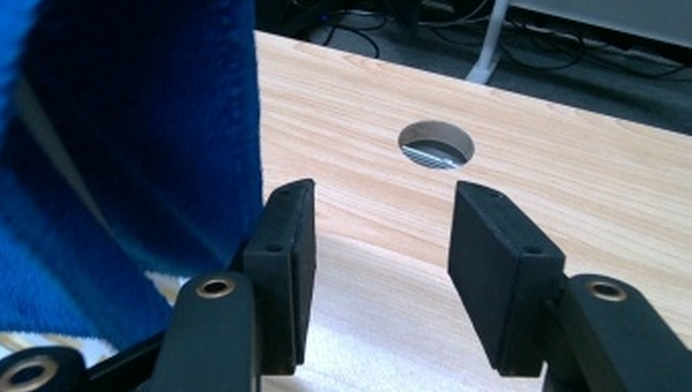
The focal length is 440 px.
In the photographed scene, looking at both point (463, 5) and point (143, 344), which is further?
point (463, 5)

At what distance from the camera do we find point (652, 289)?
21.7 cm

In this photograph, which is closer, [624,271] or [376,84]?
[624,271]

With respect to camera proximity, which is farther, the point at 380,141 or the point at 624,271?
the point at 380,141

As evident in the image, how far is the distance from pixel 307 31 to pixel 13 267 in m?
1.727

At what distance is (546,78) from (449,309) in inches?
61.32

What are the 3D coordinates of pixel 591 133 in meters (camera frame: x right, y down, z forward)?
(0.169, -0.043, 0.302)

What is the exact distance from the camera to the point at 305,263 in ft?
0.286

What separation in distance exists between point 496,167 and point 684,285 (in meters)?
0.114

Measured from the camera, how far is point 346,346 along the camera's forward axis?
7.63 inches

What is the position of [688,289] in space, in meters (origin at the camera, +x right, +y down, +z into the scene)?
(0.171, 0.047, 0.217)

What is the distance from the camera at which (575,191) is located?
26.3 cm

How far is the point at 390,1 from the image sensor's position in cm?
158.7

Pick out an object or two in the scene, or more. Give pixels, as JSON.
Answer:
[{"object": "cloth", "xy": [120, 112]}]

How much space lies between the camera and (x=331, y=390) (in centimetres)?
18.0

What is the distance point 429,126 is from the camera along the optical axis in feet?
1.000

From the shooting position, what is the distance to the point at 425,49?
166.5 centimetres

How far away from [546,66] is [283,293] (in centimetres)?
175.3
